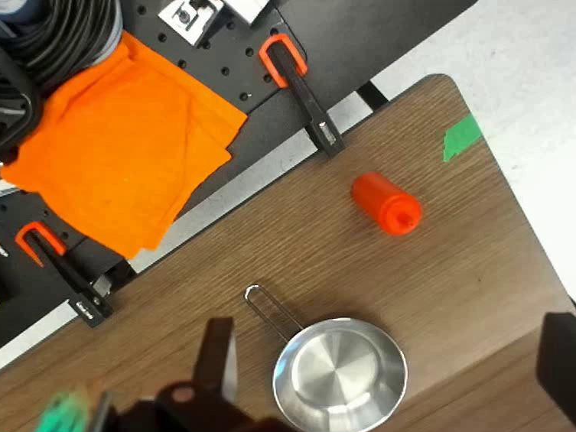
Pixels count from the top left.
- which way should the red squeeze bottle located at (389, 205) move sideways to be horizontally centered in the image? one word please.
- Left
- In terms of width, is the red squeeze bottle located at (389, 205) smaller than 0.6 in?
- Nope
